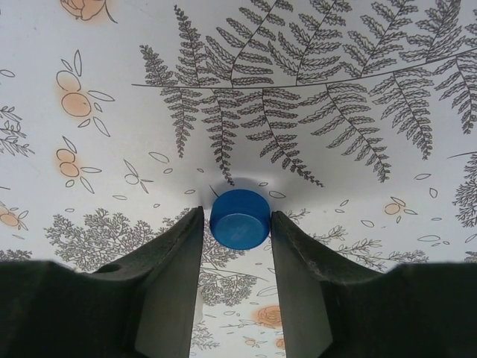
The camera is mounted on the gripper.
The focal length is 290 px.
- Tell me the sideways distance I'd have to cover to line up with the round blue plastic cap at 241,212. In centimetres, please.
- right: 0.2 cm
